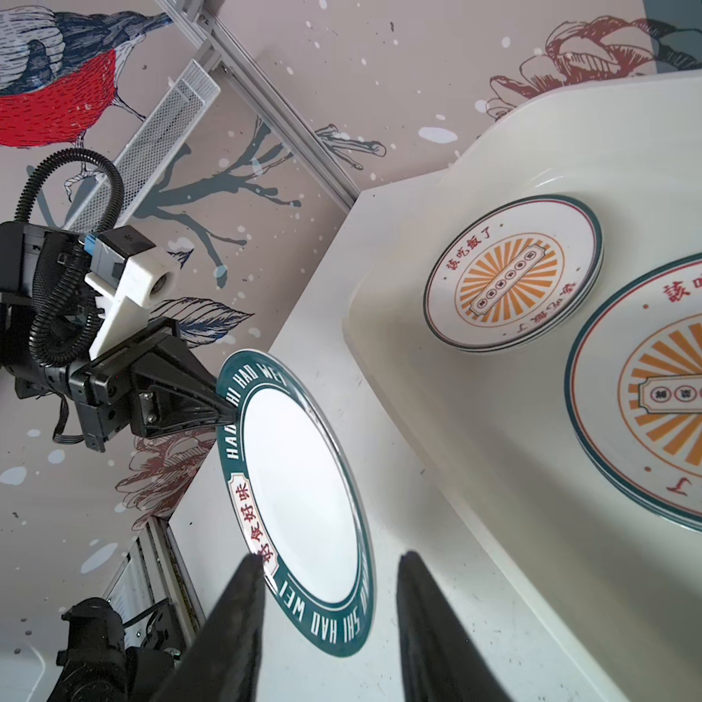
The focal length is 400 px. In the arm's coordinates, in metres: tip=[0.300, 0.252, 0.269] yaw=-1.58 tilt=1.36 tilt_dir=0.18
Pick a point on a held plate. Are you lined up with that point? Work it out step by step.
Held plate: at (298, 486)
Spot straight below the gripper: (620, 699)
Offset right in the image: about -0.107 m
Offset up in the image: about 0.097 m
Image right, in the arm's axes = (cos(yaw), sin(yaw)) = (cos(-1.58), sin(-1.58)) = (-0.009, -1.000)
Image up, in the arm's axes = (-sin(yaw), cos(yaw)) = (1.000, -0.009)
Move = offset right * image right + offset up * image up = -0.107 * (-0.009, -1.000) + 0.097 * (1.000, -0.009) = (0.098, 0.106) m
Target = tip + move = (0.300, 0.252) + (0.098, 0.106) = (0.398, 0.358) m
Distance to move = sqrt(0.098^2 + 0.106^2) = 0.144 m
Lined up (within 0.02 m)? 0.144 >= 0.02, so no
